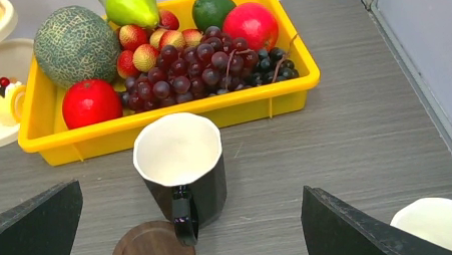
Quick one: tapping the black mug at <177, 157> to move it farther from the white mug at <442, 222>. left or right side, as seen in the image?

right

If the black mug at <177, 157> and the white mug at <442, 222> were packed into a tray keeping their left-to-right order from the photo, which end would the white mug at <442, 222> go in, left or right?

right

